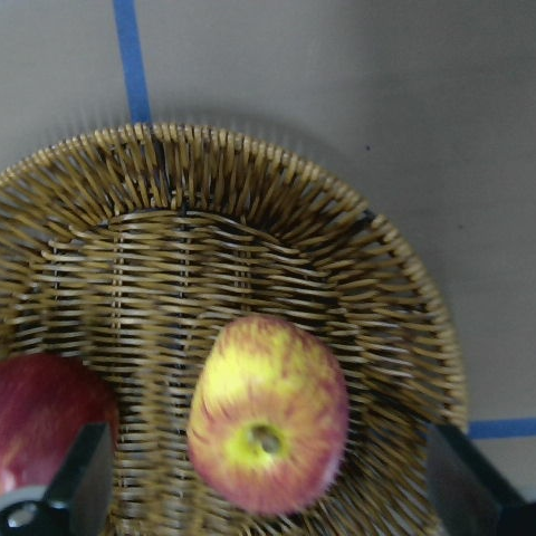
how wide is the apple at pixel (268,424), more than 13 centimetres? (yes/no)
No

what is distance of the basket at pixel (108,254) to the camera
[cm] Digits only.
27

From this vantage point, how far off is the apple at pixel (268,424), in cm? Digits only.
21

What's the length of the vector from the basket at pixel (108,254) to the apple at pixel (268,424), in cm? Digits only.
12

